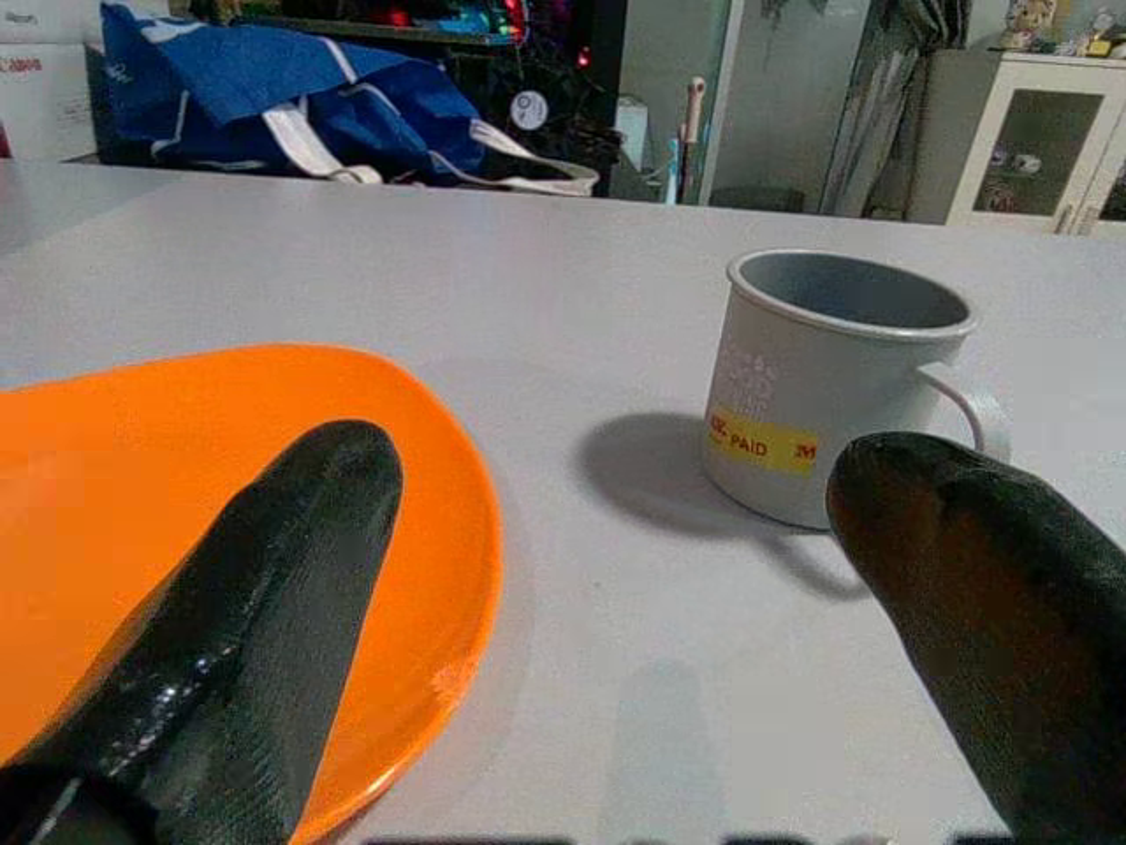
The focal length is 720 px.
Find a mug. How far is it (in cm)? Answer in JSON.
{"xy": [834, 407], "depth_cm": 22.5}
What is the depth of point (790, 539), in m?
0.242
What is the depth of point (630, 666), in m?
0.192
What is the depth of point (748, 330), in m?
0.236
